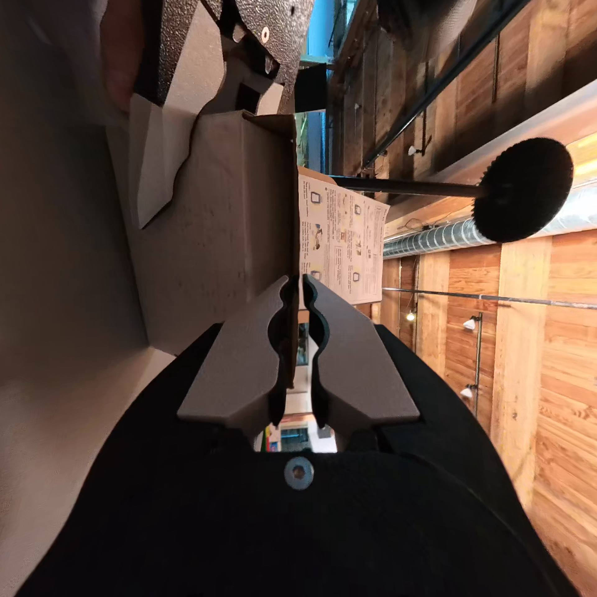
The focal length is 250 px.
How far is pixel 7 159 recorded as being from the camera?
93mm

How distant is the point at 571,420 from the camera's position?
2.15 metres

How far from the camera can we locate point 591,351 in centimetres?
201.6

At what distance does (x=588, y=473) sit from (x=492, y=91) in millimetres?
3835

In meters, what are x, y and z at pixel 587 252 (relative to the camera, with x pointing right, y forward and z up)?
(2.327, 2.017, 0.369)

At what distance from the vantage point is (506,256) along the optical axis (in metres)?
2.33

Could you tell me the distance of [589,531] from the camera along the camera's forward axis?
203.6 cm

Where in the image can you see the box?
(219,226)

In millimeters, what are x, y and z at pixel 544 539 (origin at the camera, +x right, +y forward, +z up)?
(2321, 2365, -2271)

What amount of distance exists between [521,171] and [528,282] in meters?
1.78

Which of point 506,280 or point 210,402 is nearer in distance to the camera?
point 210,402

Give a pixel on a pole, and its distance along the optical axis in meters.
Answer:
[523, 190], 1.013 meters

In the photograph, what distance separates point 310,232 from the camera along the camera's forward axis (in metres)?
0.56

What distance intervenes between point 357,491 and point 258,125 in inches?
5.65

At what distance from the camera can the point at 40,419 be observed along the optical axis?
0.10m

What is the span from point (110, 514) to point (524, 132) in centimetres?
237.6

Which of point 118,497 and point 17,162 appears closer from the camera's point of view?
point 118,497

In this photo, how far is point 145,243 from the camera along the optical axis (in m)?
0.16

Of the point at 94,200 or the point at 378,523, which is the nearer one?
the point at 378,523
